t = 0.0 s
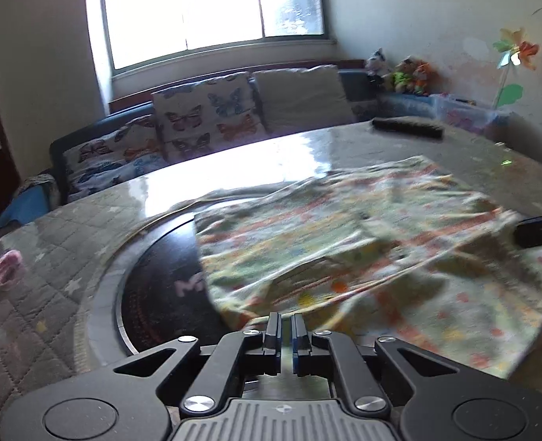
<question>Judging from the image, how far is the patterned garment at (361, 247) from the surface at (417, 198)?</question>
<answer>About 12.4 cm.</answer>
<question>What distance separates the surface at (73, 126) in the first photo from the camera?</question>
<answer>About 153.8 cm.</answer>
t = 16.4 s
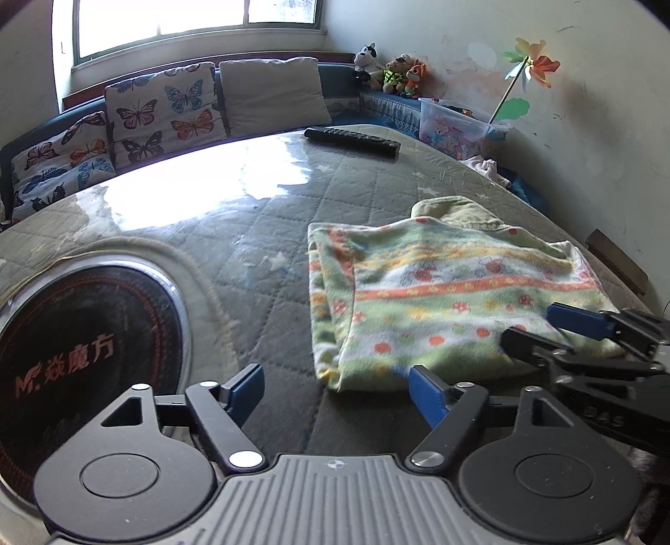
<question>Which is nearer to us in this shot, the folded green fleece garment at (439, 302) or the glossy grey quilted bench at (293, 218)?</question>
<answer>The folded green fleece garment.</answer>
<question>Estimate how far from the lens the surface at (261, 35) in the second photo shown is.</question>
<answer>About 178.3 cm.</answer>
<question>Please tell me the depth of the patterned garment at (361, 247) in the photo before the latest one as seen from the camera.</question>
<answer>About 24.5 cm.</answer>
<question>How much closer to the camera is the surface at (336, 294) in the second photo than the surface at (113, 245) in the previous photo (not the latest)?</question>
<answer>10.3 cm.</answer>
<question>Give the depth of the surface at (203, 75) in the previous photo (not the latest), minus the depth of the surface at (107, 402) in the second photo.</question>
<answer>208.3 cm.</answer>
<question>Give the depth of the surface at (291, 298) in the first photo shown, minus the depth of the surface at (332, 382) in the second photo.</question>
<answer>4.3 cm.</answer>
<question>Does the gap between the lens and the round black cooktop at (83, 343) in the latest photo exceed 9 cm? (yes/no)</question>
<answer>Yes.</answer>
